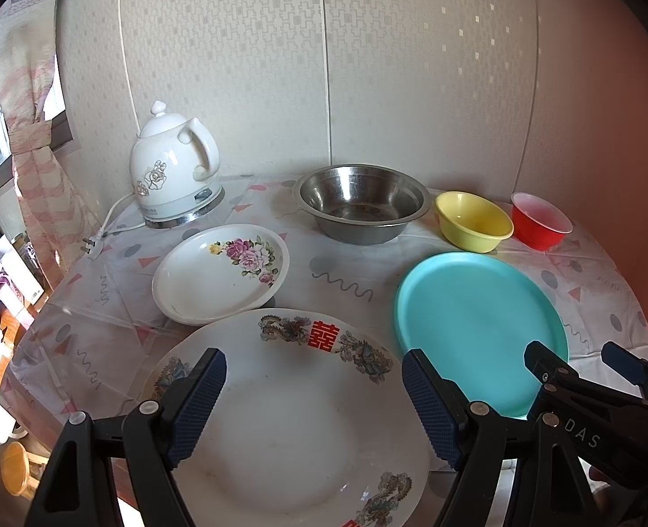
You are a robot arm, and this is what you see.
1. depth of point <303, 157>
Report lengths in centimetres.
about 47.9 centimetres
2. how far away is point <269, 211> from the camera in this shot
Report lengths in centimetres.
about 39.7 centimetres
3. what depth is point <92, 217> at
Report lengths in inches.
about 19.4 inches
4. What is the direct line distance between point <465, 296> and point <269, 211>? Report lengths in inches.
about 11.4 inches
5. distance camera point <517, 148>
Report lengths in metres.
about 0.409 metres
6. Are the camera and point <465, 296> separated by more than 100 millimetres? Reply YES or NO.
YES
